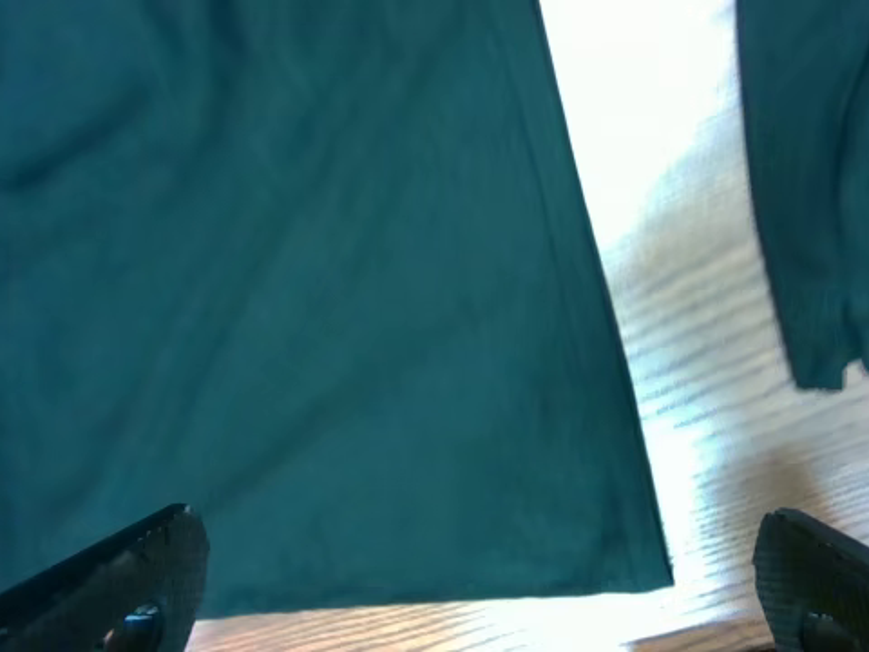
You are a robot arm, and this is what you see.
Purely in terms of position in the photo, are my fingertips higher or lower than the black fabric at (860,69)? Lower
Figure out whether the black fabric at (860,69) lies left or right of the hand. Right
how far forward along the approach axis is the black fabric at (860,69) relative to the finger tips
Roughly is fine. Approximately 0.17 m
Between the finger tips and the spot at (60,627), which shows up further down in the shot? The spot at (60,627)
